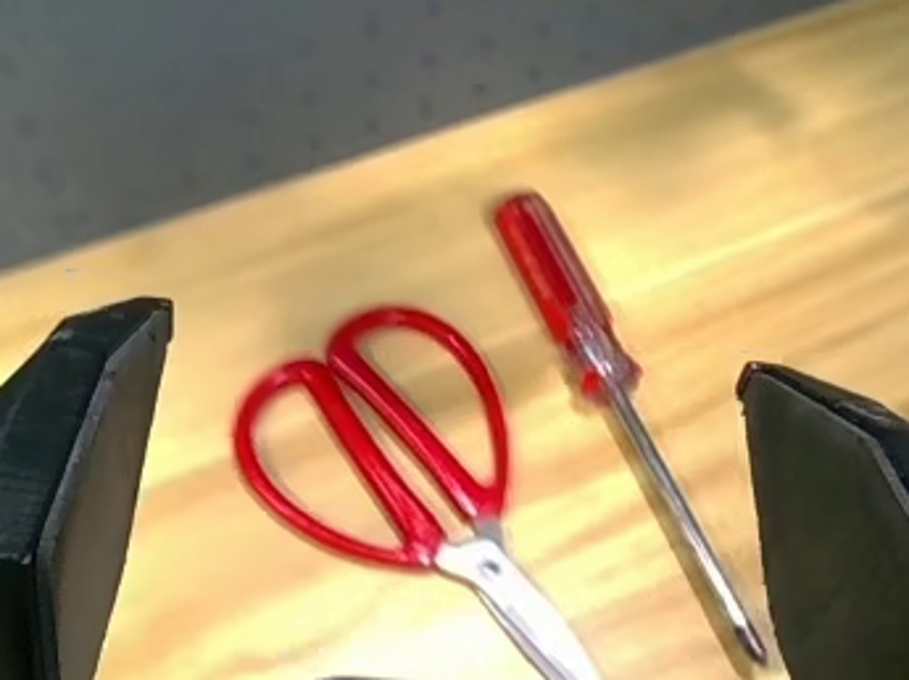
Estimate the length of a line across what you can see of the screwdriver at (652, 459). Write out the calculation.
Real size ~ 18.1 cm
Opposite edges: (511, 195), (763, 664)
Size in pixels = sqrt((763 - 511)**2 + (664 - 195)**2) = 532 px
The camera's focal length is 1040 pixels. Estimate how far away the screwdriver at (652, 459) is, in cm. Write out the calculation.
Distance from the camera = focal length * real size / size in pixels = 1040 * 18.1 / 532 = 35.4 cm
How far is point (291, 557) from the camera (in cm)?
32.4
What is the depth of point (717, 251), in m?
0.386
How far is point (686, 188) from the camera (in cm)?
40.4
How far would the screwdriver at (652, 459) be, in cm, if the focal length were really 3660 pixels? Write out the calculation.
Distance from the camera = focal length * real size / size in pixels = 3660 * 18.1 / 532 = 124.5 cm
